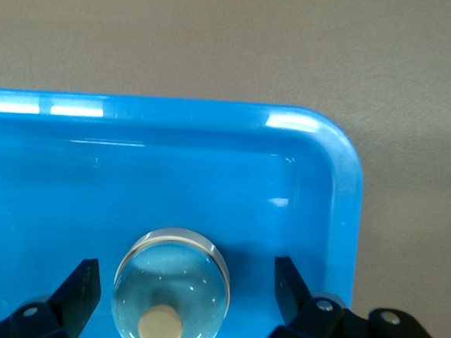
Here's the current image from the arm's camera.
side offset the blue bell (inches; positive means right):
-0.2
